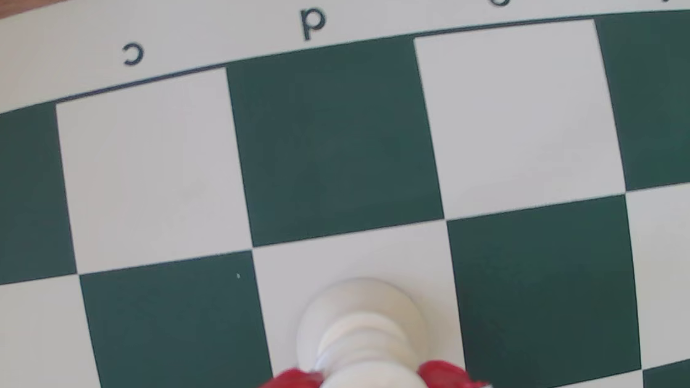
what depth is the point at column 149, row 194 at approx. 15 centimeters
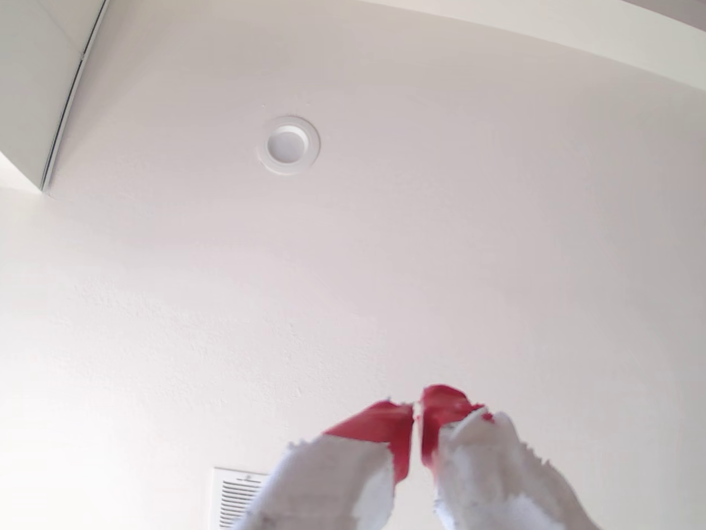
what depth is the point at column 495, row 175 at approx. 97 centimeters
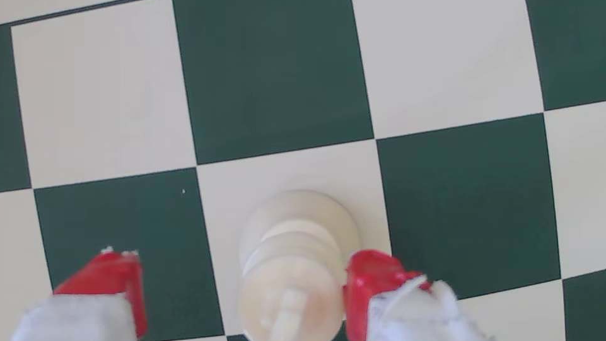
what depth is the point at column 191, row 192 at approx. 16 centimeters
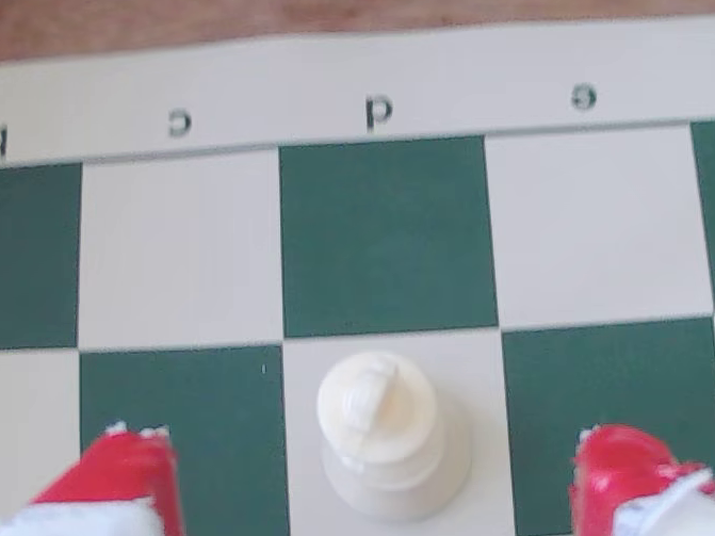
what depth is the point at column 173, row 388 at approx. 23 centimeters
